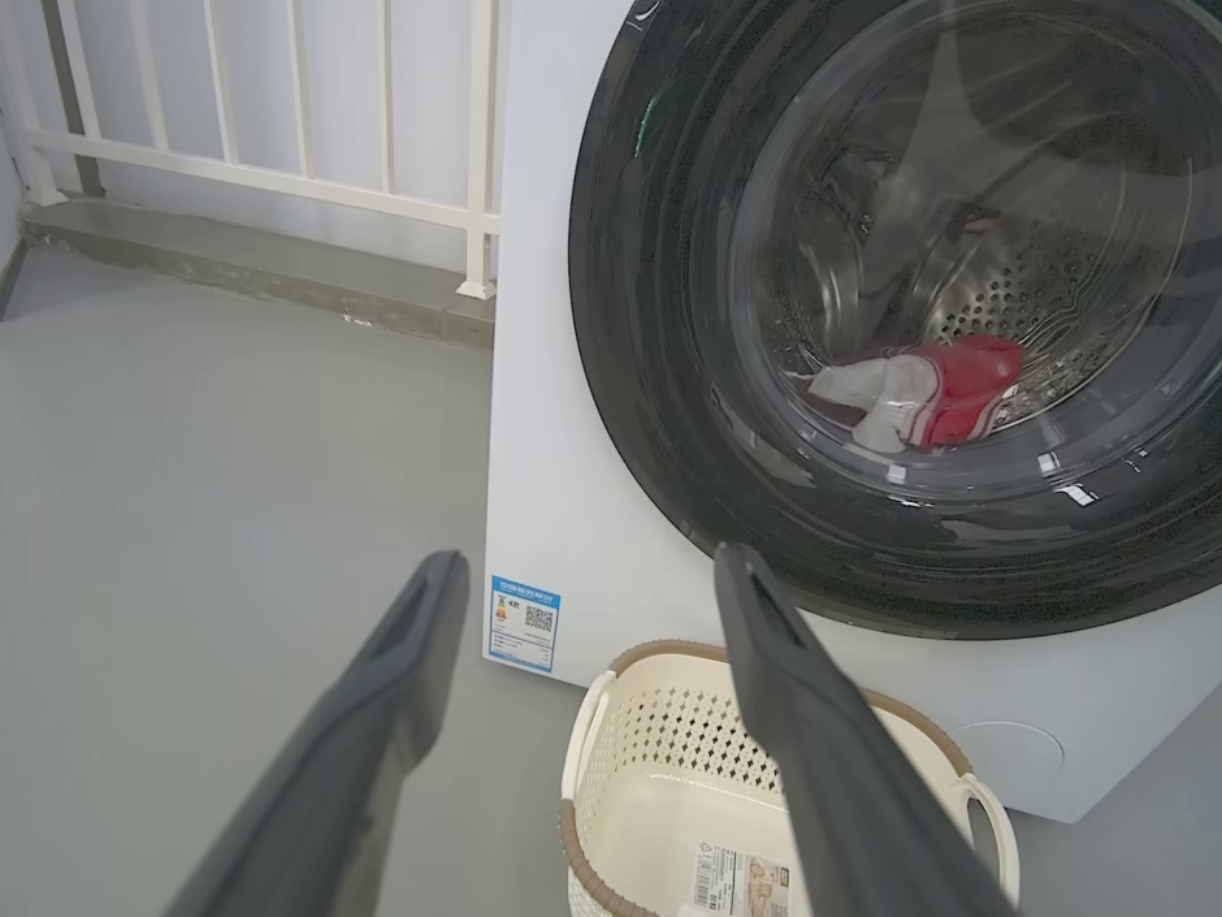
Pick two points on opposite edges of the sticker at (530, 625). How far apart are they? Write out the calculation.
Real size ≈ 6.1 cm
Edge pixels: (491, 620), (556, 629)
Apparent size = sqrt((556 - 491)^2 + (629 - 620)^2) = 66 px
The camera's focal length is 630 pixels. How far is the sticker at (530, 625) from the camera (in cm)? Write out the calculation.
Distance = focal length * real size / apparent size = 630 * 6.1 / 66 = 58.2 cm
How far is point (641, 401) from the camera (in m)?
0.395
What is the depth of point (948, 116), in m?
0.335
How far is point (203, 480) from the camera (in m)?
0.801
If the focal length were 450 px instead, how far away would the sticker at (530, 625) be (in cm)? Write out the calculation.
Distance = focal length * real size / apparent size = 450 * 6.1 / 66 = 41.6 cm
